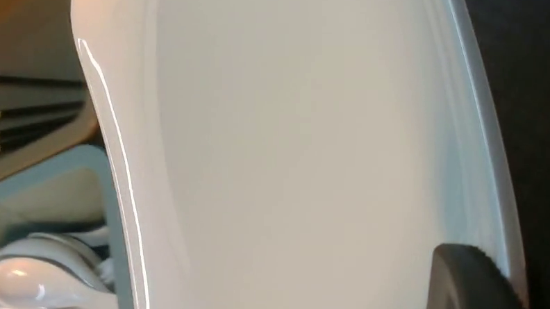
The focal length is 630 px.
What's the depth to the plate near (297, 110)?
8.2 in.
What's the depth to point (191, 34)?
9.5 in.
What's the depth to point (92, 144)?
15.5 in.
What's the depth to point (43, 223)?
19.8 in.
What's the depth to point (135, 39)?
10.4 in.
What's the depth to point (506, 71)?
13.1 in.
